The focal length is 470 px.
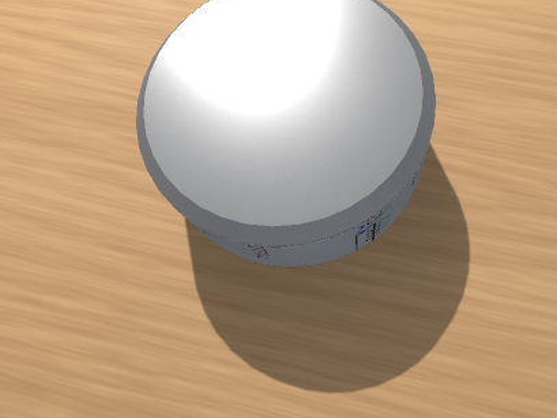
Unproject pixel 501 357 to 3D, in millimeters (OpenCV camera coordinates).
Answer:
(66, 44, 131)

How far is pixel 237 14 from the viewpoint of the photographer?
0.466 feet

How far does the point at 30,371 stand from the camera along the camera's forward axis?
154 mm

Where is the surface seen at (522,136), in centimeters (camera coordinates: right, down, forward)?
(8.2, -2.4, 15.2)

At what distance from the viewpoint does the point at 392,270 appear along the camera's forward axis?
0.145m

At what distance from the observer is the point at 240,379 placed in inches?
5.59

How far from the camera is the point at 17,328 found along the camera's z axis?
0.524 ft

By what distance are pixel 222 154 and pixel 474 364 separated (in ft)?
0.309

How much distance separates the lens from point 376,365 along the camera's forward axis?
5.37 inches

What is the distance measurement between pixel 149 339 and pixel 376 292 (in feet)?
0.239

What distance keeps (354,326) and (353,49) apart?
0.081 meters

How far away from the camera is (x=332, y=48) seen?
13.3 centimetres

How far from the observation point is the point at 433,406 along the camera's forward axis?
0.426ft
